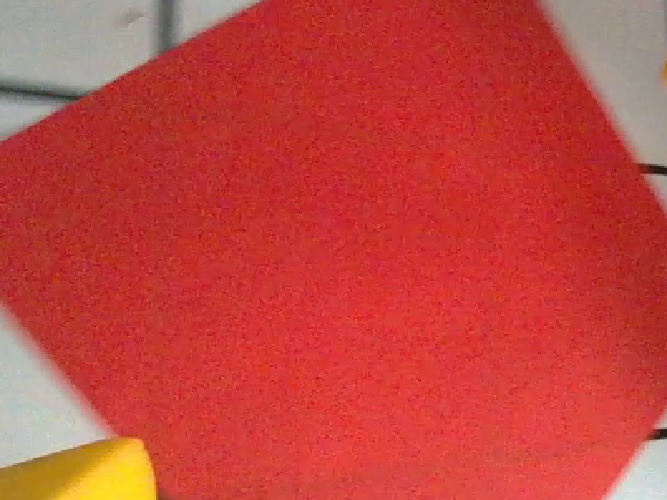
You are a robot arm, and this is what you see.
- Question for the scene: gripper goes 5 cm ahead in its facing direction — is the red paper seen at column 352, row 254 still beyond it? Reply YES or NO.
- YES
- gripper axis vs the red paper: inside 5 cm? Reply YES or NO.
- YES
